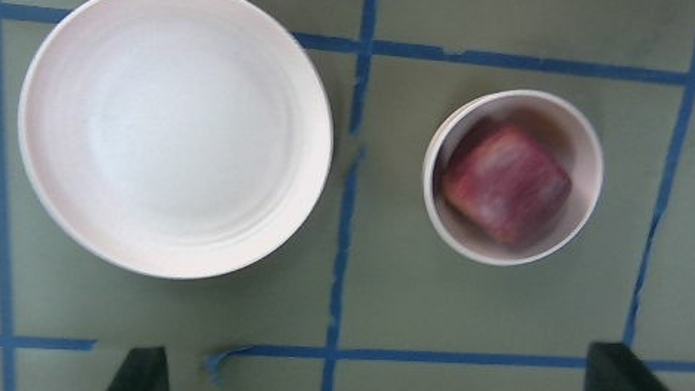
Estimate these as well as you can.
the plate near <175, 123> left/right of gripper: left
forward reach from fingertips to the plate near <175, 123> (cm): 31
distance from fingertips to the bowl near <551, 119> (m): 0.35
